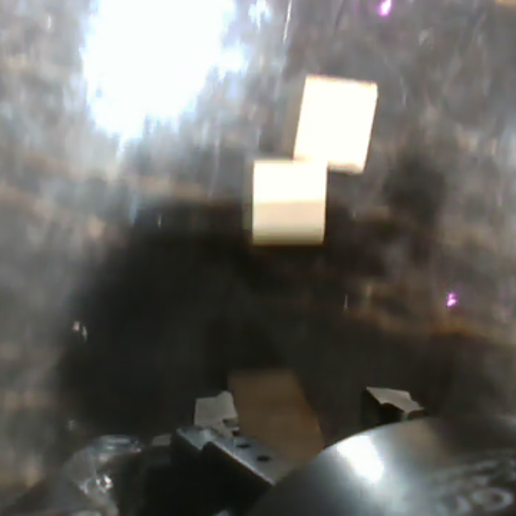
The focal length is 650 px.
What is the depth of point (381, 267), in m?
0.301
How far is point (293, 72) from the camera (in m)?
0.282
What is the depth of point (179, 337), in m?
0.303
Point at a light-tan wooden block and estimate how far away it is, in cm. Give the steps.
Pixel: (288, 181)
Edges: (285, 244), (289, 161)
Apparent span = sqrt((289 - 285)**2 + (244 - 161)**2) = 83 px
Real span ~ 3.4 cm
Distance = focal length * real span / apparent span = 650 * 3.4 / 83 = 26.6 cm
